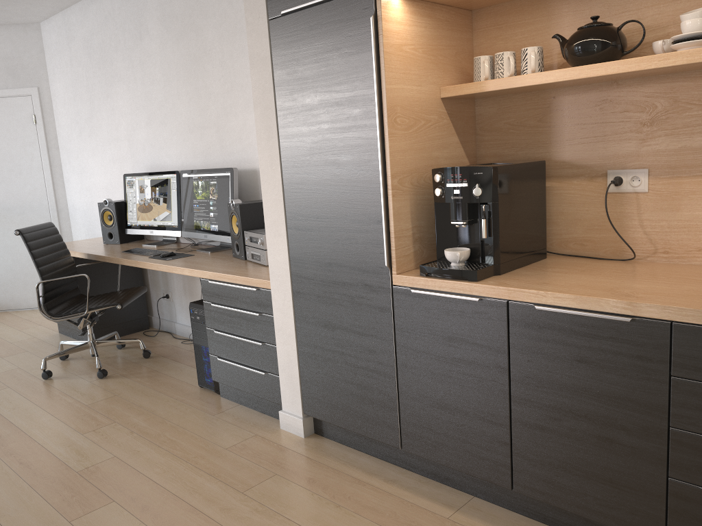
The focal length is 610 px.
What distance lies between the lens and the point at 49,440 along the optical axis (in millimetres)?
3066

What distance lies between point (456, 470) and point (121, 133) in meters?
3.87

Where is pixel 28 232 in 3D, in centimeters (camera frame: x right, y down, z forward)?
(-207, -20, 391)

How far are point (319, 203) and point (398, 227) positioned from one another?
1.35 ft

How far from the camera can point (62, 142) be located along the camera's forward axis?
226 inches

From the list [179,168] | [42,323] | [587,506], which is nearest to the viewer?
[587,506]

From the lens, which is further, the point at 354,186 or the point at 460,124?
the point at 460,124

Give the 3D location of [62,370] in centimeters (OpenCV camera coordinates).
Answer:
(-196, 73, 414)

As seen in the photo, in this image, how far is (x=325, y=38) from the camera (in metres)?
2.37

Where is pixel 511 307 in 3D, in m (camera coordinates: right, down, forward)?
(0.53, 0.15, 2.01)

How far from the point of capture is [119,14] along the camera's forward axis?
4.59m

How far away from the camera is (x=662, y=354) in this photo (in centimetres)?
170

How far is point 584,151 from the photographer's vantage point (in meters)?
2.34

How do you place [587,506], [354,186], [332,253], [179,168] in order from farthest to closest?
[179,168], [332,253], [354,186], [587,506]

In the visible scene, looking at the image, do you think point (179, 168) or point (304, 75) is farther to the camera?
point (179, 168)

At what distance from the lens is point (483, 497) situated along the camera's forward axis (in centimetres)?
229

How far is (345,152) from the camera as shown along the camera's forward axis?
7.89 ft

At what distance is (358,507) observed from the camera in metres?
2.30

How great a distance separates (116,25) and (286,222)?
2939 mm

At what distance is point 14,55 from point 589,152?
545 cm

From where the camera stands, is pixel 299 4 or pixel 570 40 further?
pixel 299 4

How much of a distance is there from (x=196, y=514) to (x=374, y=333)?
3.21 ft

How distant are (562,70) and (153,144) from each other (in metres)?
3.34
